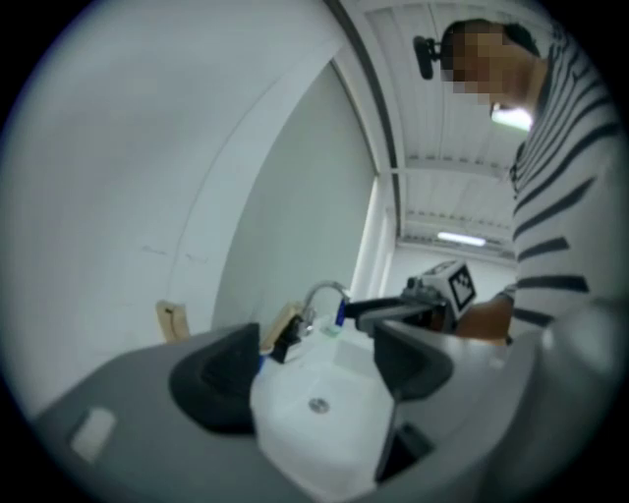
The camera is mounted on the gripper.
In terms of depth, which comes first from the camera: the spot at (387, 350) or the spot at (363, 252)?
The spot at (387, 350)
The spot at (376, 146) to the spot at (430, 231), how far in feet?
10.5 feet
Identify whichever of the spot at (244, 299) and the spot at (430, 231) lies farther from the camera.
The spot at (430, 231)
